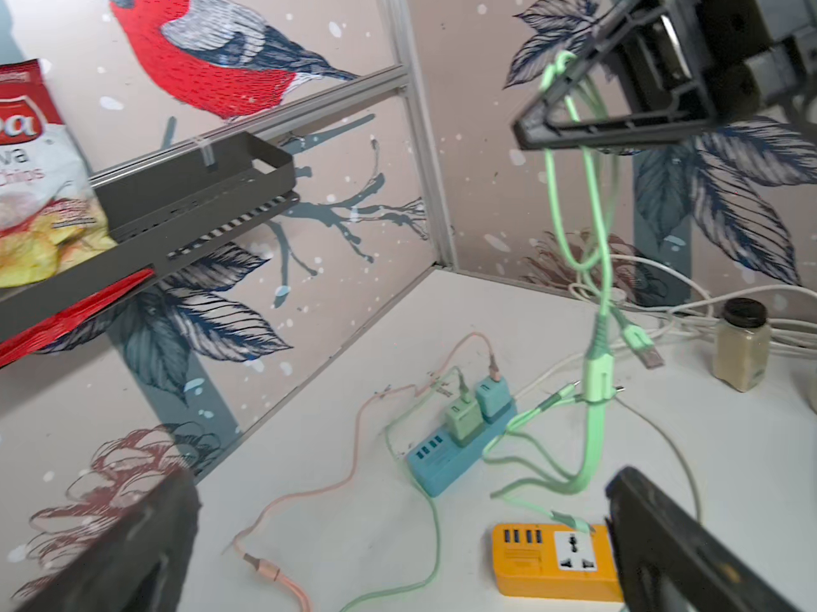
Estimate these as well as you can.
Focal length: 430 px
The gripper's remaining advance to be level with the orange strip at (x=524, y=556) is 0.182 m.
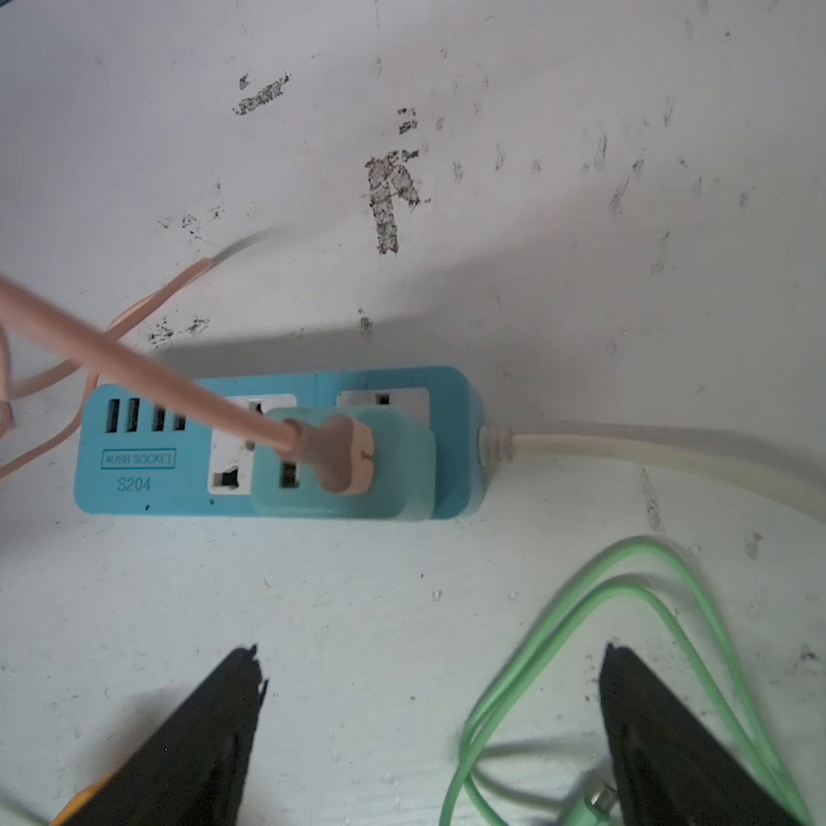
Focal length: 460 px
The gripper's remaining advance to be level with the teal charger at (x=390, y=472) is 0.028 m.
